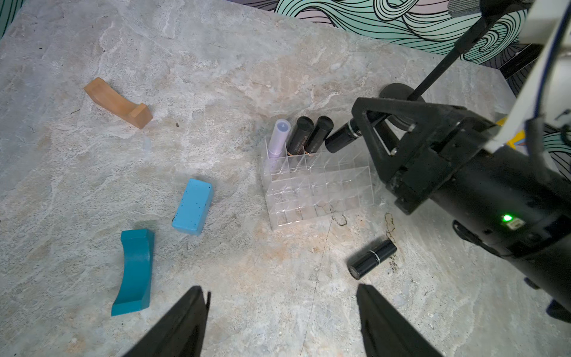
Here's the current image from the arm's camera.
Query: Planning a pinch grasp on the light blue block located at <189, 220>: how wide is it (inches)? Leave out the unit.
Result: 1.2
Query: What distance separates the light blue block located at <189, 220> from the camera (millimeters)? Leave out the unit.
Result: 227
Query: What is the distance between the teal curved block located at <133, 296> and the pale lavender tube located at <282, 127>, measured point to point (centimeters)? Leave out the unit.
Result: 21.8
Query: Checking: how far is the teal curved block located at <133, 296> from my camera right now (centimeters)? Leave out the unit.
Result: 19.7
